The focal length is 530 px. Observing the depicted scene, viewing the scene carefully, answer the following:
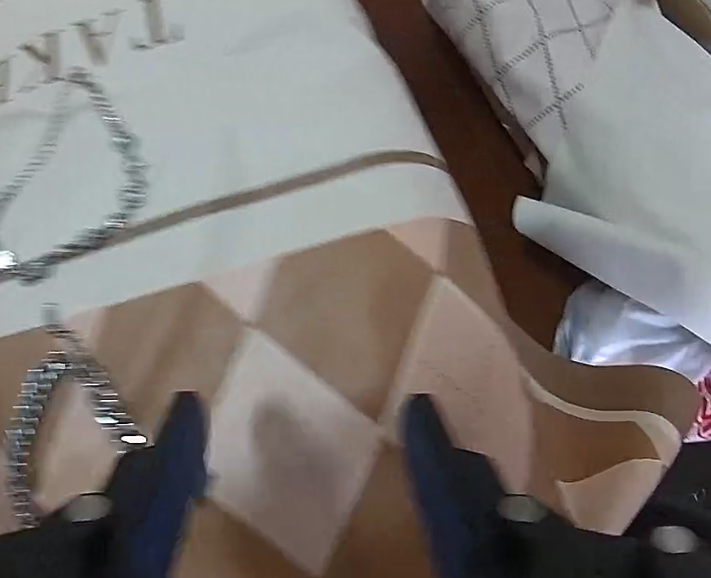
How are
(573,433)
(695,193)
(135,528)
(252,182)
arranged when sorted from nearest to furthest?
(135,528), (252,182), (573,433), (695,193)

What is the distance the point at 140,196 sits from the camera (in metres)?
0.169

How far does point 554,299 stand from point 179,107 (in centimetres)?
52.4

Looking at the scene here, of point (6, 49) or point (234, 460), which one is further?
point (6, 49)

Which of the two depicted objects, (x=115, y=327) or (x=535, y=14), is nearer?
(x=115, y=327)

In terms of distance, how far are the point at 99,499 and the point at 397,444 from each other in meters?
0.098

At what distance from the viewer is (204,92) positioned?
176mm

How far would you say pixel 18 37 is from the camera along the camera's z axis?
182mm

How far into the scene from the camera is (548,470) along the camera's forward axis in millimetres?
161

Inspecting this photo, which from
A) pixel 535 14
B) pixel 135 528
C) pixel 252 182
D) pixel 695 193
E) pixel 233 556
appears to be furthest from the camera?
pixel 535 14

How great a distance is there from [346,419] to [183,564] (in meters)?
0.072

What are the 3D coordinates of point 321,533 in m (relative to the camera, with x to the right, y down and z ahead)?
(-0.009, 0.075, 0.151)

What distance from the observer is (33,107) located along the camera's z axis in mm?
175

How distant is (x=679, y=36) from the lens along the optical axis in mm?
464

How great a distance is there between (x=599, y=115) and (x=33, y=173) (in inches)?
17.92

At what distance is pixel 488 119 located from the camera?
0.651m

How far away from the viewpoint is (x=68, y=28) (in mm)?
182

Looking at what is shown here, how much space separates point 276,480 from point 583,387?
15.0 centimetres

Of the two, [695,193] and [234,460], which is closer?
[234,460]

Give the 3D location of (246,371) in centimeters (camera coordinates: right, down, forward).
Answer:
(-3.3, 2.5, 16.0)

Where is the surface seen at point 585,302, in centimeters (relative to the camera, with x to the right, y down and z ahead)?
(25.3, 1.6, 54.6)

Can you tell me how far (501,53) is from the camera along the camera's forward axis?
46.7 centimetres

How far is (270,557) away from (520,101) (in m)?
0.460
